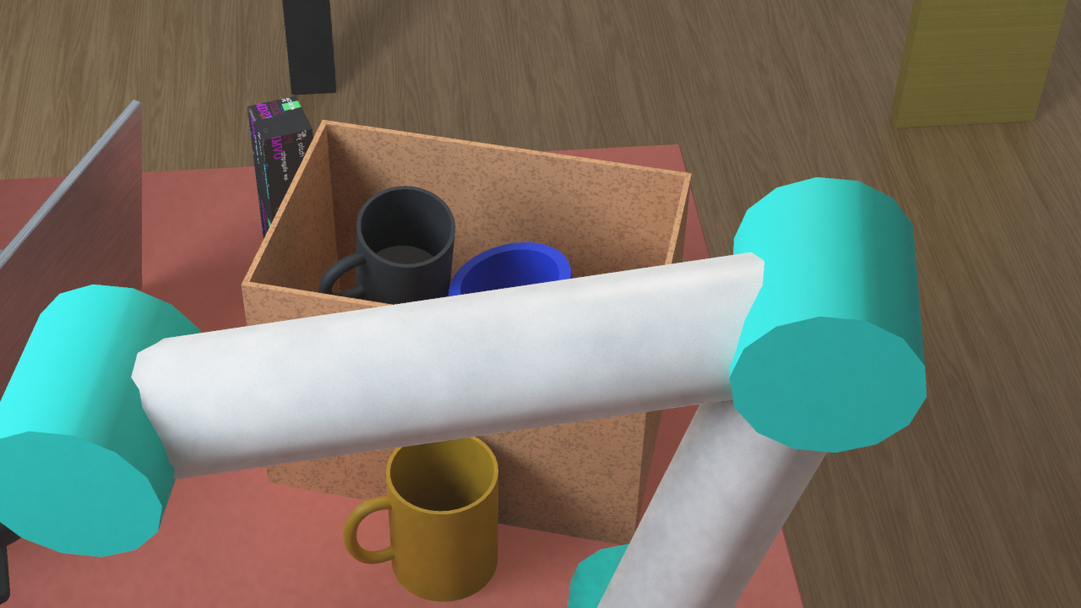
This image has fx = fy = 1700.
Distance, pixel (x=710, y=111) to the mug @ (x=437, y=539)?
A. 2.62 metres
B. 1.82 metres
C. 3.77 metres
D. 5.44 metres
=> B
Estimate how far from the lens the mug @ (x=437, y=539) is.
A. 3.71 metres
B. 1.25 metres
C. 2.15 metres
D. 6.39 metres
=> B
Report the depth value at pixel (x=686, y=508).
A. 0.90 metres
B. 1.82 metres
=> A
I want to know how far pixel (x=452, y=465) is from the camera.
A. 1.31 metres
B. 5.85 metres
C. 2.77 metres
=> A
